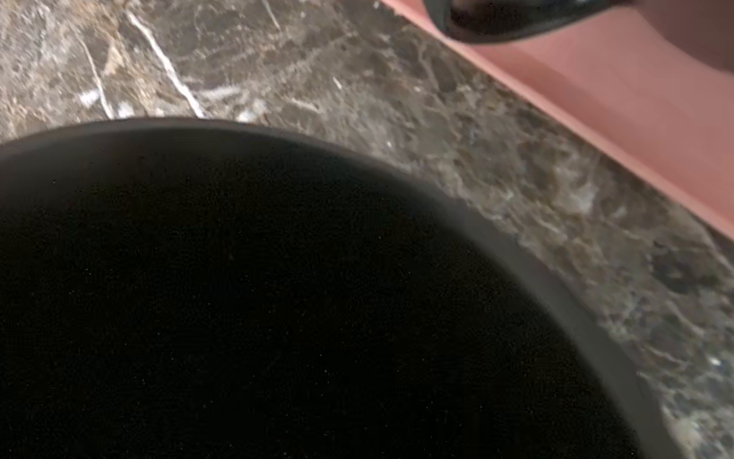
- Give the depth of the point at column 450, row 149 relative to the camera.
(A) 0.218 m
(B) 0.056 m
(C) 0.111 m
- (A) 0.218 m
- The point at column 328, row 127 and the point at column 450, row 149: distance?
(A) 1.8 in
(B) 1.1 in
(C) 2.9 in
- (A) 1.8 in
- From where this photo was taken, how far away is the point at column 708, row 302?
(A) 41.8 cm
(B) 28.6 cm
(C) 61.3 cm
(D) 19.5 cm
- (D) 19.5 cm
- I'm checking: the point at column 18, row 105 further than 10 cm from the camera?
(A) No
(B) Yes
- (B) Yes
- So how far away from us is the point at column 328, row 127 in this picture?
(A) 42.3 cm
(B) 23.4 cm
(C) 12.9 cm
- (B) 23.4 cm
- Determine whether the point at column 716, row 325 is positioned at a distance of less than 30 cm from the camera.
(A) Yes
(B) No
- (A) Yes
